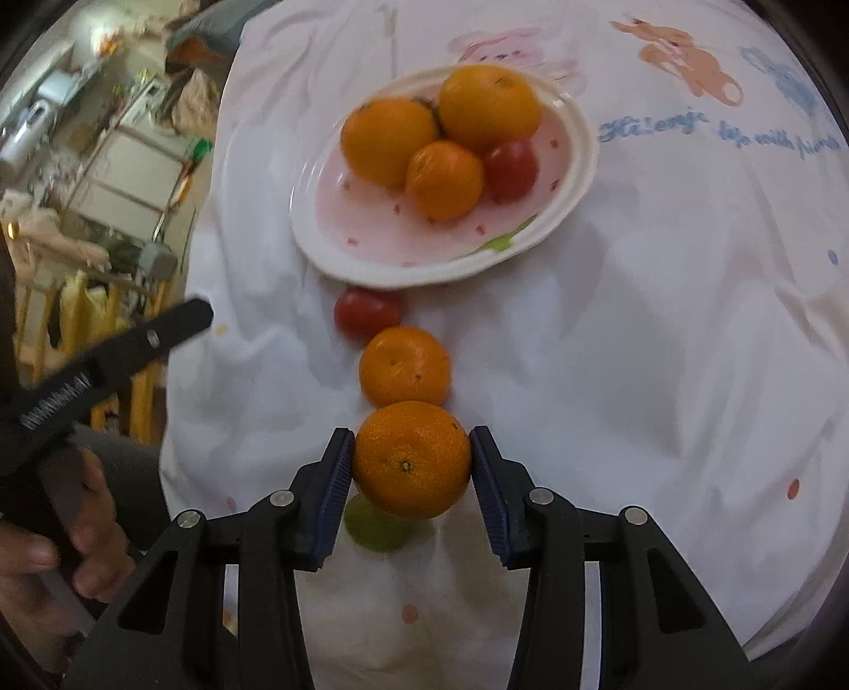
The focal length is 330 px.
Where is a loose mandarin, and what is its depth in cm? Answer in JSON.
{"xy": [405, 367], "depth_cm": 14.2}
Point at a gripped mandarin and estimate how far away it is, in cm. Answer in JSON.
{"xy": [413, 459], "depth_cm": 10.4}
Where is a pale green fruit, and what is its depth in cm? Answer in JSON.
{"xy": [374, 528], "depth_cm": 12.0}
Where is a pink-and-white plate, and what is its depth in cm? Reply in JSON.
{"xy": [372, 260], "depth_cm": 17.5}
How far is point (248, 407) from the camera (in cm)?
19.3
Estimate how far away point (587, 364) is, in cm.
12.8
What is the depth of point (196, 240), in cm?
26.1
